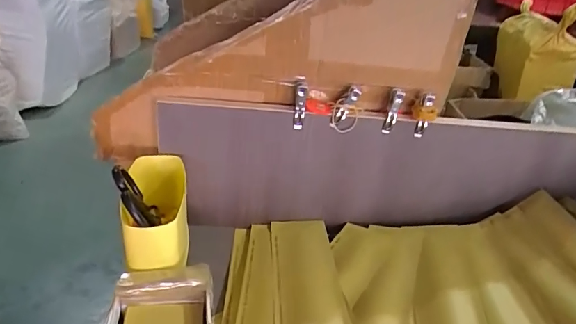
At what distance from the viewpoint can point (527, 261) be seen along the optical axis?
1.590 ft

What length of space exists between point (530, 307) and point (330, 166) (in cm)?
29.2

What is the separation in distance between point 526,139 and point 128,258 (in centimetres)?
53.0

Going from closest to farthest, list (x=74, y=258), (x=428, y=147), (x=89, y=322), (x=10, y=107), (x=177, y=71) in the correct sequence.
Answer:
1. (x=177, y=71)
2. (x=428, y=147)
3. (x=89, y=322)
4. (x=74, y=258)
5. (x=10, y=107)

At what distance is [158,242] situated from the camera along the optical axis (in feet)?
1.459

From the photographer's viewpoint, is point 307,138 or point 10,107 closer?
point 307,138

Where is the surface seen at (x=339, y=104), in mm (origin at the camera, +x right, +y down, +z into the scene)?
(66, -73, 522)

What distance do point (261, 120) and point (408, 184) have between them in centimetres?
23.8

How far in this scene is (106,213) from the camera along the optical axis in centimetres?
194.8

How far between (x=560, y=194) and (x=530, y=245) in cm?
15.9

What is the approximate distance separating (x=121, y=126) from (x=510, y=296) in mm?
528

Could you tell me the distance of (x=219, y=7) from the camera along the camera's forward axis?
0.799 metres

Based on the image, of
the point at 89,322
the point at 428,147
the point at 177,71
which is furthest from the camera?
the point at 89,322

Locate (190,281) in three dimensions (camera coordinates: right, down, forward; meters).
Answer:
(-0.107, 0.132, 0.449)

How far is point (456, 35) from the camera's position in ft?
1.671

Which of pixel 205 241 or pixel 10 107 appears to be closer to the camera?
pixel 205 241

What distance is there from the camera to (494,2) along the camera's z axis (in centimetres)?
242.9

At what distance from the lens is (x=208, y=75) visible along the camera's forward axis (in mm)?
520

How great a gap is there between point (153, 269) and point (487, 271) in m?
0.391

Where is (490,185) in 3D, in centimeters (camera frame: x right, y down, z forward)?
(29.5, 3.4, 59.7)

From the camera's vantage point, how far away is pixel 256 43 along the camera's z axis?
50.4 cm

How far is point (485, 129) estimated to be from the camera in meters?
0.549

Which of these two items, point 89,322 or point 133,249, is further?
point 89,322
